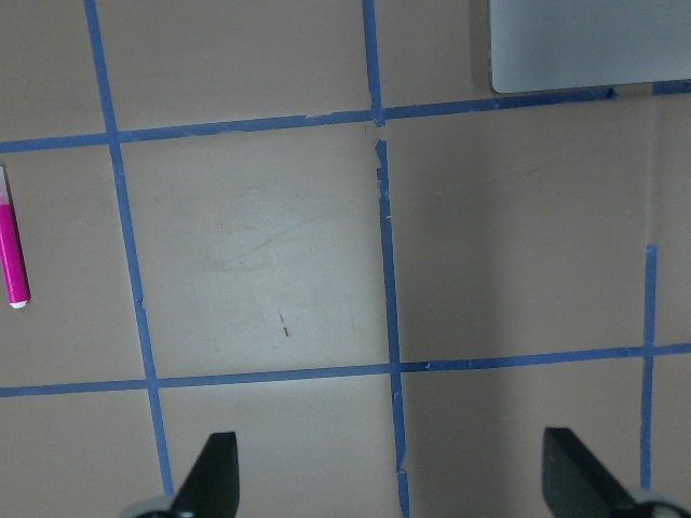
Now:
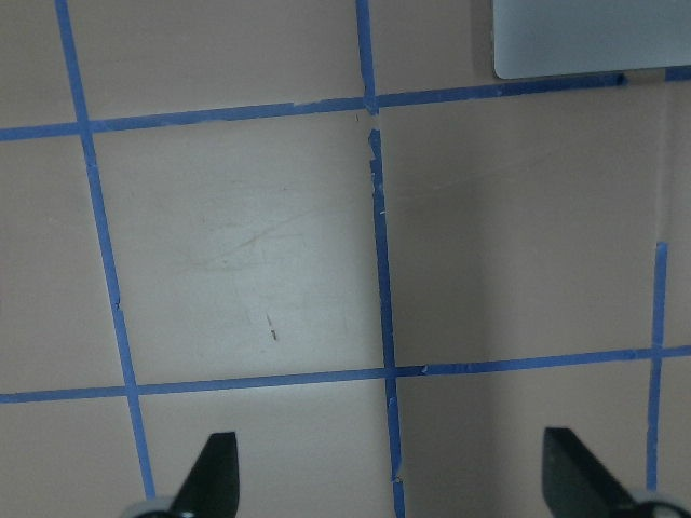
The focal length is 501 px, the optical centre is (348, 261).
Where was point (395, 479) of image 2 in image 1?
[400, 471]
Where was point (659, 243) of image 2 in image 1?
[649, 246]
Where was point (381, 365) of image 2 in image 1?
[387, 361]
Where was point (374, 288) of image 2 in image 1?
[380, 288]
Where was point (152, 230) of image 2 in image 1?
[174, 233]
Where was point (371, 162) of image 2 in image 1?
[378, 170]
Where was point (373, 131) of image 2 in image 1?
[379, 141]
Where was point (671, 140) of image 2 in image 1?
[659, 150]
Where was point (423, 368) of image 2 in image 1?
[427, 364]
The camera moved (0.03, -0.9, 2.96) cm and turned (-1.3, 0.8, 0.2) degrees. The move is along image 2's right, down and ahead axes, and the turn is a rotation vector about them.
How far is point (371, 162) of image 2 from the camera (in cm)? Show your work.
Same point in image 1: (378, 170)
Lens distortion: small
Without the rotation = (378, 170) rotated by (1.3, -0.8, -0.2) degrees = (371, 158)
Shift in y = 158 − 162 = -4 px, too small to triangulate
Depth by eye ≈ 42.0 cm
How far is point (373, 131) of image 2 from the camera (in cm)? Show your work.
Same point in image 1: (379, 141)
Lens distortion: small
Without the rotation = (379, 141) rotated by (1.3, -0.8, -0.2) degrees = (372, 129)
Shift in y = 129 − 131 = -2 px, too small to triangulate
Depth by eye ≈ 41.5 cm
